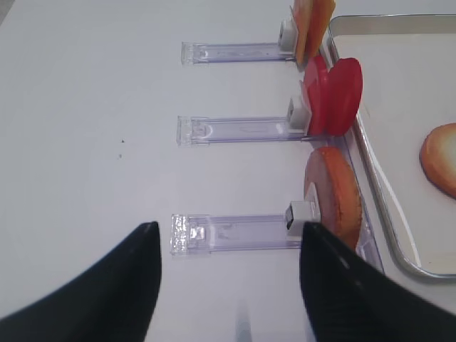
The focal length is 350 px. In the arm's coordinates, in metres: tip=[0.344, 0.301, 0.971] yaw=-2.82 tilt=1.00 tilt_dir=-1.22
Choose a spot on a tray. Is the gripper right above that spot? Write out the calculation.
Tray: at (388, 214)
Where the gripper would land: (239, 336)
Gap right in the image ≈ 0.143 m
Gap up in the image ≈ 0.101 m
Image right, in the arm's axes = (cos(yaw), sin(yaw)) = (cos(-2.82), sin(-2.82)) = (-0.949, -0.316)
Image up, in the arm's axes = (-sin(yaw), cos(yaw)) = (0.316, -0.949)
Move = gap right × image right + gap up × image up = 0.143 × (-0.949, -0.316) + 0.101 × (0.316, -0.949) = (-0.104, -0.141) m
New position = tip + move = (0.344, 0.301) + (-0.104, -0.141) = (0.240, 0.160) m
Distance to move = √((-0.104)² + (-0.141)²) = 0.175 m
Lined up (within 0.02 m)? 0.175 ≥ 0.02, so no
